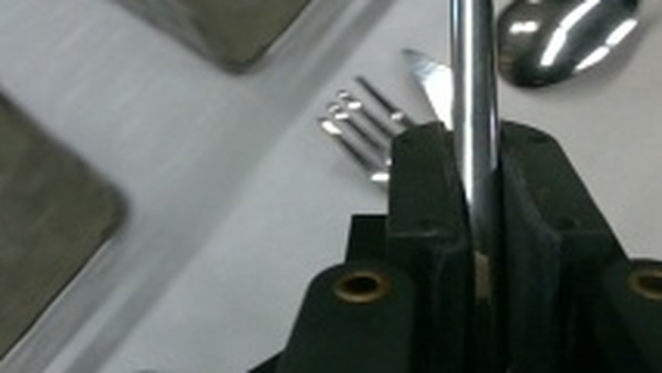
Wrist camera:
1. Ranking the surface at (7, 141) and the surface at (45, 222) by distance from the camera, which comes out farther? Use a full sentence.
As for the surface at (7, 141) and the surface at (45, 222), the farther away is the surface at (45, 222).
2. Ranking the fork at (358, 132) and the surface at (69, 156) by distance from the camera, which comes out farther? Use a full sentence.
As for the fork at (358, 132) and the surface at (69, 156), the farther away is the fork at (358, 132).
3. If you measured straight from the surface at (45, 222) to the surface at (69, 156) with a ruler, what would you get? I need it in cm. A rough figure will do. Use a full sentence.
The vector from the surface at (45, 222) to the surface at (69, 156) has a length of 2 cm.
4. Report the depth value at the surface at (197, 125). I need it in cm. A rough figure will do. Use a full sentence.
Seen from the camera, the surface at (197, 125) lies at a depth of 23 cm.
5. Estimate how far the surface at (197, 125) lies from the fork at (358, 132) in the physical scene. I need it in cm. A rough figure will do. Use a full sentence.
The Euclidean distance from the fork at (358, 132) to the surface at (197, 125) measures 5 cm.
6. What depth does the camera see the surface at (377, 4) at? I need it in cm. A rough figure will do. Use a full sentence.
The picture puts the surface at (377, 4) at a depth of 24 cm.
